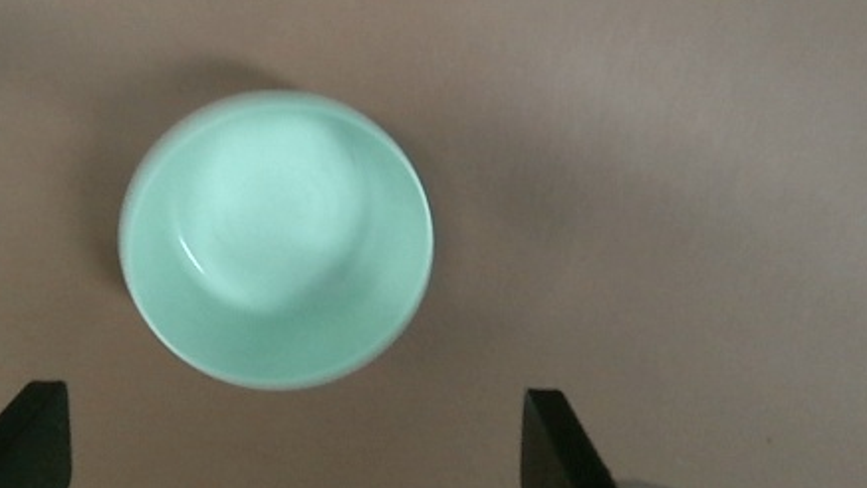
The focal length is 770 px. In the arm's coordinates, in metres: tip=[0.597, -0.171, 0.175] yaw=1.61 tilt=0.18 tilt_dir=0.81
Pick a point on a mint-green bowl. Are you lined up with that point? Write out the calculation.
Mint-green bowl: at (274, 225)
Going straight down, the gripper lands at: (270, 197)
Offset right in the picture ~ 0.000 m
Offset up in the picture ~ -0.013 m
Picture right, in the arm's axes = (cos(yaw), sin(yaw)) = (cos(1.61), sin(1.61)) = (-0.039, 0.999)
Picture up, in the arm's axes = (-sin(yaw), cos(yaw)) = (-0.999, -0.039)
Move = offset right * picture right + offset up * picture up = 0.000 * (-0.039, 0.999) + (-0.013) * (-0.999, -0.039) = (0.013, 0.001) m
New position = tip + move = (0.597, -0.171) + (0.013, 0.001) = (0.610, -0.170) m
Length of the move = sqrt(0.013**2 + 0.001**2) = 0.013 m
Lined up (within 0.02 m)? 0.013 < 0.02, so yes
